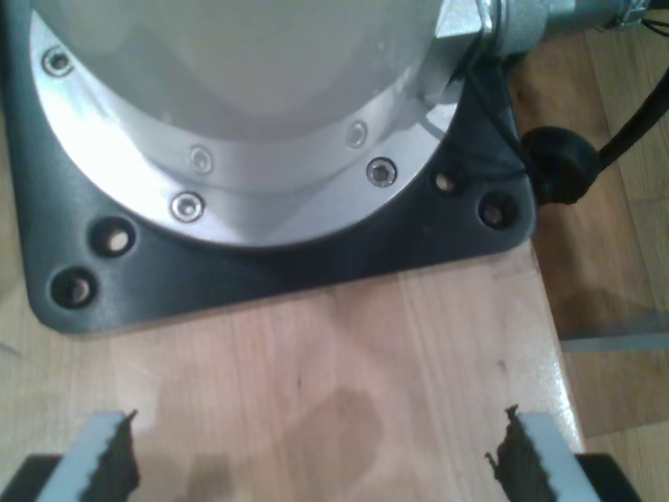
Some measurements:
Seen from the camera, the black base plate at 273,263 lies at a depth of 18.0 centimetres.
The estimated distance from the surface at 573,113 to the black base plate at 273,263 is 91.6 centimetres.
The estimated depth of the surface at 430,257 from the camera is 18.5 centimetres.
